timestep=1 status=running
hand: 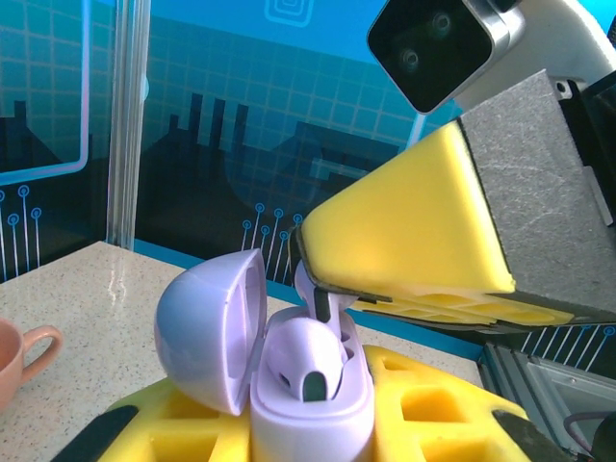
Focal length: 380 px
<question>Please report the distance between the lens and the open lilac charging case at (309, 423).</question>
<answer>roughly 0.052 m</answer>
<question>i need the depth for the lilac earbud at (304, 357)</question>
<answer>roughly 0.057 m</answer>
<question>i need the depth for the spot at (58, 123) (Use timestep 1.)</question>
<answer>roughly 0.560 m</answer>
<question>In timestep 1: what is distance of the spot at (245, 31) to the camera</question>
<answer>roughly 0.605 m</answer>
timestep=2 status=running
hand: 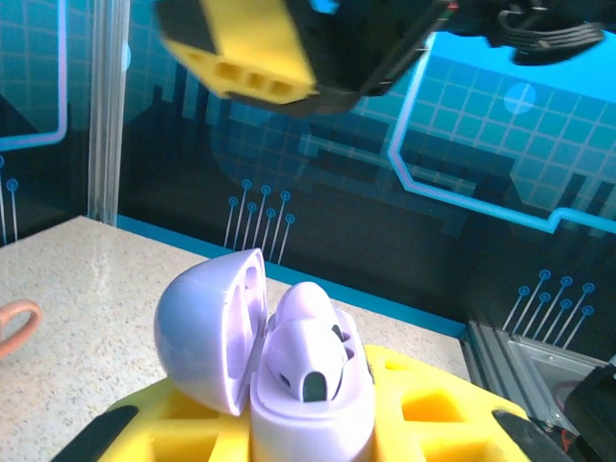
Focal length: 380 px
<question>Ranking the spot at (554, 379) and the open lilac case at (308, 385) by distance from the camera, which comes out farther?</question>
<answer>the spot at (554, 379)</answer>
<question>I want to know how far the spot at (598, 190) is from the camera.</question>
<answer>roughly 0.573 m</answer>
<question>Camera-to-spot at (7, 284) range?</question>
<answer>roughly 0.476 m</answer>
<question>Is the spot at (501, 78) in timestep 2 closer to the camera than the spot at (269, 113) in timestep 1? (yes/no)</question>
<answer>yes</answer>
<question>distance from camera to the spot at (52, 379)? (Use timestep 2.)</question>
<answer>roughly 0.371 m</answer>
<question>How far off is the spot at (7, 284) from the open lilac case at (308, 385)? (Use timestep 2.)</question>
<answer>roughly 0.572 m</answer>
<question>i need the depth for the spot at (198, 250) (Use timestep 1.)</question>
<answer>roughly 0.744 m</answer>
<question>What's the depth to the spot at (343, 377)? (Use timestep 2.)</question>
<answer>roughly 0.063 m</answer>
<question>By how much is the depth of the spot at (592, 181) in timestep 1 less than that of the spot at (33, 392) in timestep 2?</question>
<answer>0.273 m</answer>
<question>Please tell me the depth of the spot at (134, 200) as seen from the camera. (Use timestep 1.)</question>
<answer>roughly 0.730 m</answer>
